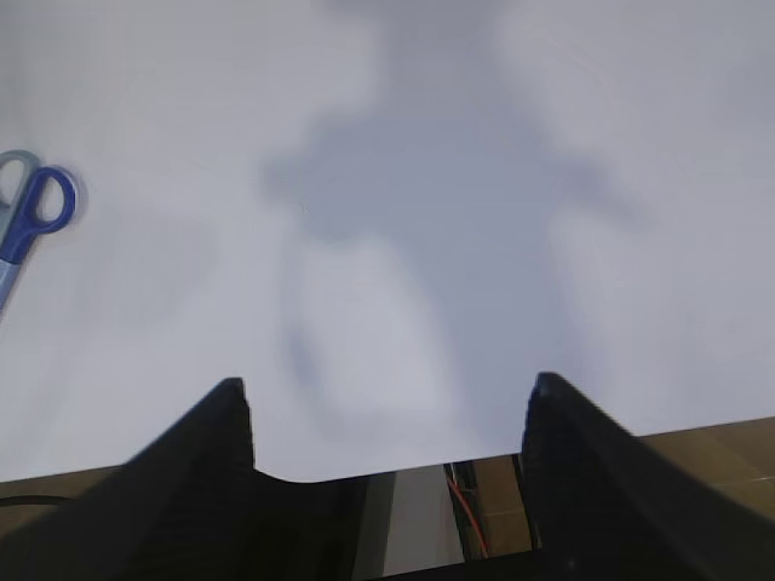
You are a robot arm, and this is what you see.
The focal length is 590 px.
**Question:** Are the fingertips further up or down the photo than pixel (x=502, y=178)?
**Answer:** Down.

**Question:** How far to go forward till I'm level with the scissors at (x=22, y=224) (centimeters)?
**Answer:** 19.8 centimeters.

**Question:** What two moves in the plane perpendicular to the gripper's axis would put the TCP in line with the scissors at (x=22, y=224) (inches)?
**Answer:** Left by 7.3 inches; down by 1.4 inches.

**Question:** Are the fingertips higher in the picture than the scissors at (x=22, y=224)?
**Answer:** No.

